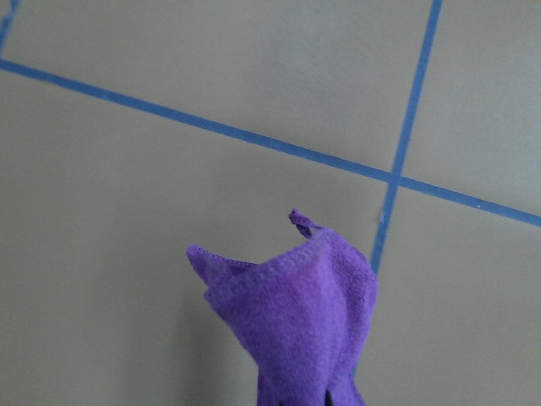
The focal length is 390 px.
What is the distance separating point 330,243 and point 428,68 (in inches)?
12.27

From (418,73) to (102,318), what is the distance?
0.385 metres

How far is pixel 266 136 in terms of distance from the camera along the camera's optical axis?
37.9 cm

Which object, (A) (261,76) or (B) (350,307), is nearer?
(B) (350,307)

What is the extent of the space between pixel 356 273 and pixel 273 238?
210mm

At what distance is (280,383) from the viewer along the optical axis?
0.138 m

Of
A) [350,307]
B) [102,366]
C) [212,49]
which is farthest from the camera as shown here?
[212,49]

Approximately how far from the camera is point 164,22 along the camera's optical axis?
38.4 cm

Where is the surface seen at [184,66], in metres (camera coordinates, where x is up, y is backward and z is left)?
(0.132, -0.381, 0.085)

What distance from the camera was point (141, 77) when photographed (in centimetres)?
37.7

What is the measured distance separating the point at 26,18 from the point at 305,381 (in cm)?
42.1

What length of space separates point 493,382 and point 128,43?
0.477 meters

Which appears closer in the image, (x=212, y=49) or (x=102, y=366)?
(x=102, y=366)

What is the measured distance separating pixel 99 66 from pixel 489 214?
0.407 meters

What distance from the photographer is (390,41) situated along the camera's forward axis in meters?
0.397

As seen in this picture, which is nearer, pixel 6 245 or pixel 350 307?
pixel 350 307

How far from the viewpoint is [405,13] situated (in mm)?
401

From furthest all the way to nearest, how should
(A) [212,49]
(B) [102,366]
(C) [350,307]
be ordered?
(A) [212,49]
(B) [102,366]
(C) [350,307]

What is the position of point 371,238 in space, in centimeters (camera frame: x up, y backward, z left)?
(-3.6, -37.6, -9.6)

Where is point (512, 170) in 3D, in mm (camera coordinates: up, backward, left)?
(31, -392, -242)

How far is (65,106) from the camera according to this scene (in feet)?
1.213

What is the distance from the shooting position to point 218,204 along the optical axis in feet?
1.213

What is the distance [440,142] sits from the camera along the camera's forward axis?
15.35 inches
